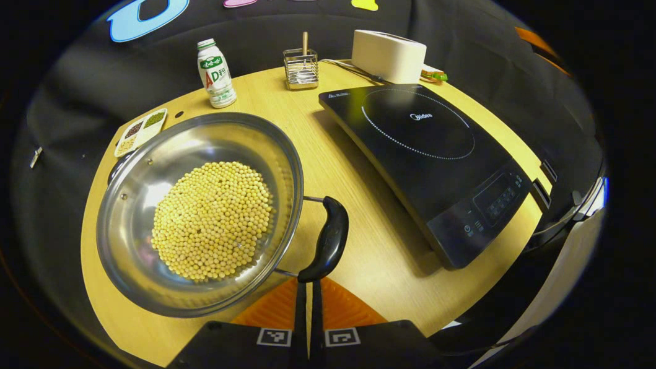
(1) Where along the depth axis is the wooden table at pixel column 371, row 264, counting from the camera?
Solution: 0.196 m
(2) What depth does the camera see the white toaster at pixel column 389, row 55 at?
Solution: 0.378 m
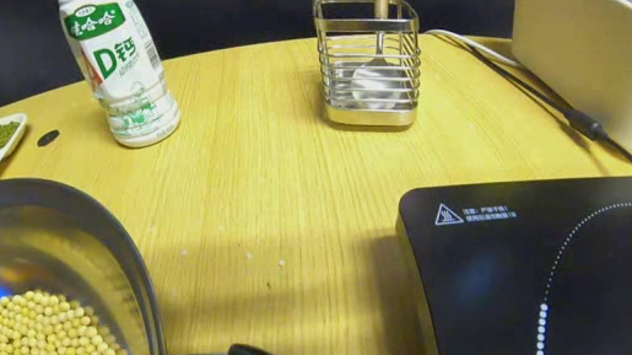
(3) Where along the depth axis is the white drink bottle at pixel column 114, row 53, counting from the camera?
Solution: 0.253 m
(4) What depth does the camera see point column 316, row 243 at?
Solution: 0.228 m
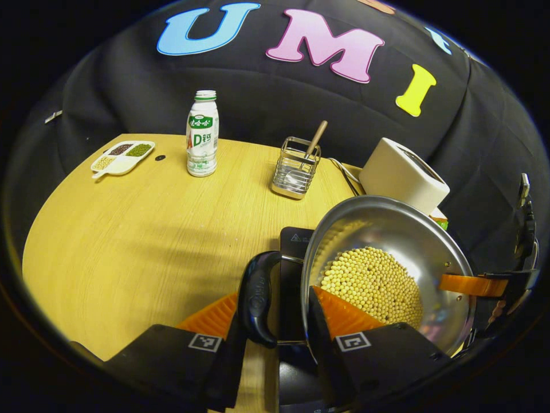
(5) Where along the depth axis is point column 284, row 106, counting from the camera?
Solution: 0.505 m
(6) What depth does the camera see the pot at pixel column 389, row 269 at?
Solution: 0.214 m
